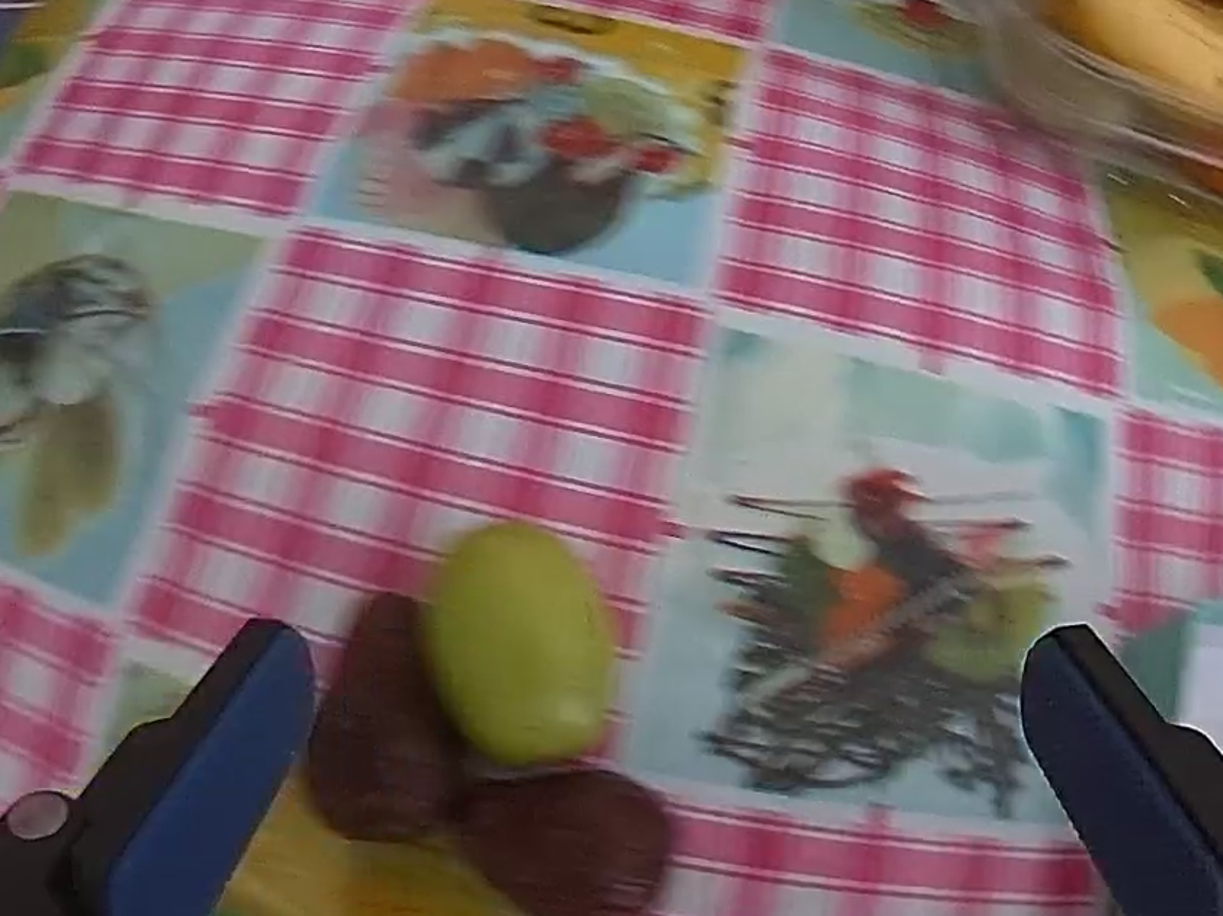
> Would the robot find the green oval fruit at pixel [518, 644] too wide for its fingers, which open to 0.025 m?
a: Yes
b: No
a: Yes
> Along the camera's depth axis, is the green oval fruit at pixel [518, 644] farther or closer than the checked cloth at pixel [500, 249]?
a: farther
b: closer
b: closer
> Within the camera frame, is the checked cloth at pixel [500, 249] situated up or down from the green oval fruit at pixel [518, 644]?
a: down
b: up
b: up
